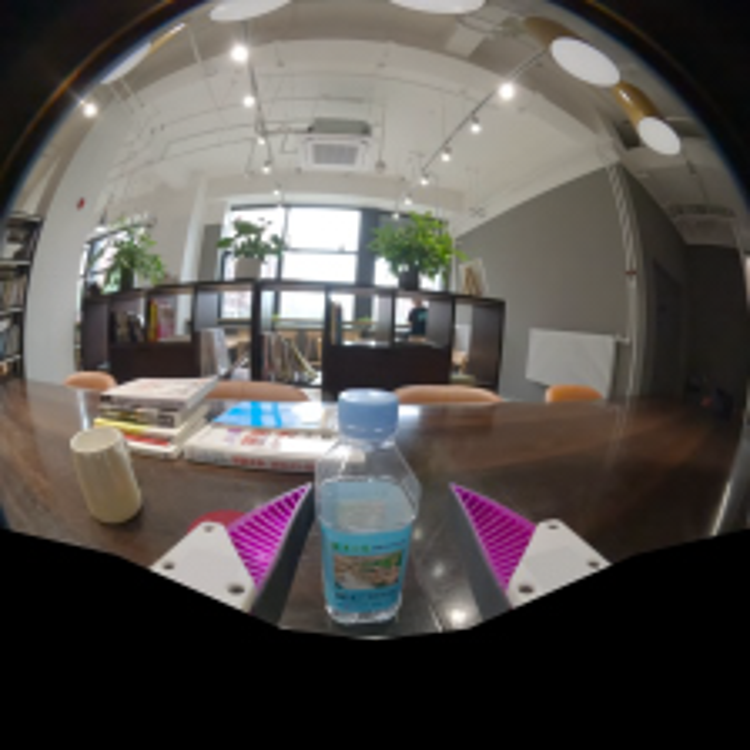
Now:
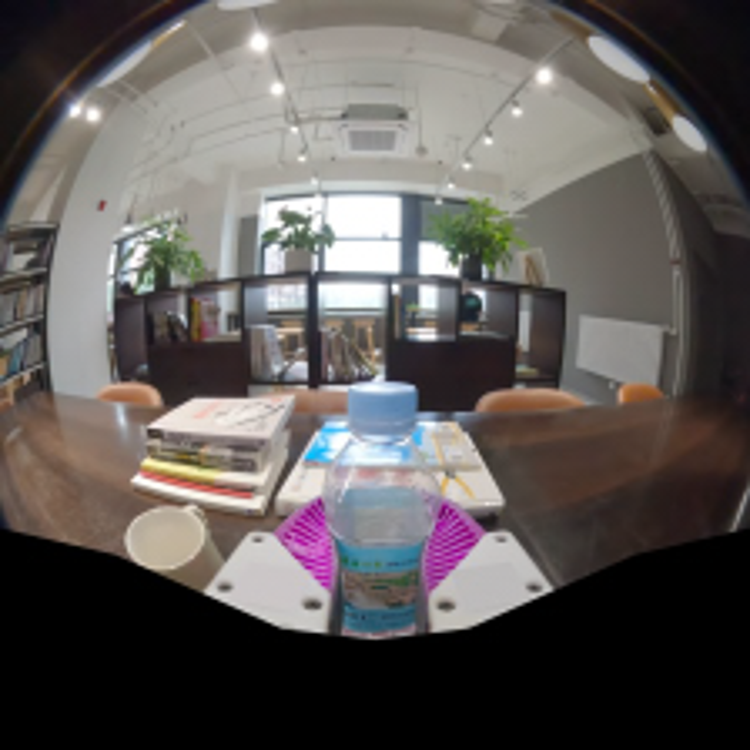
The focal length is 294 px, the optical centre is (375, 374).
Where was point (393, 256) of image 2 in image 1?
[349, 268]
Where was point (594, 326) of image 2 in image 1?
[544, 338]
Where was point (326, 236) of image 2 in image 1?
[274, 246]
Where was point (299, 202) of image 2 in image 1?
[259, 212]
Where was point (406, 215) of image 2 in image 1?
[365, 229]
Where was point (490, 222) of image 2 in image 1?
[431, 235]
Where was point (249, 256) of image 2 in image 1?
[210, 263]
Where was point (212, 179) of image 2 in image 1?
[182, 184]
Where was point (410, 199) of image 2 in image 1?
[369, 213]
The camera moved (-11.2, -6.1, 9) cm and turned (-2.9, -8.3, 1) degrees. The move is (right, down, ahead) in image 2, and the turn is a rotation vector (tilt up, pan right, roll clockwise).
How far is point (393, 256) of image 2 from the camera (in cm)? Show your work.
Match in image 1: (349, 268)
Lens distortion: small
Corrected for the turn = (349, 268) rotated by (2.9, 8.3, -1) degrees = (390, 251)
Parallax in y = 251 − 256 = -5 px, too small to triangulate
Depth ≈ 595.4 cm
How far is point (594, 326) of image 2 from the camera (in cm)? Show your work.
Match in image 1: (544, 338)
Lens distortion: too large to triangulate
Depth ≈ 294.7 cm
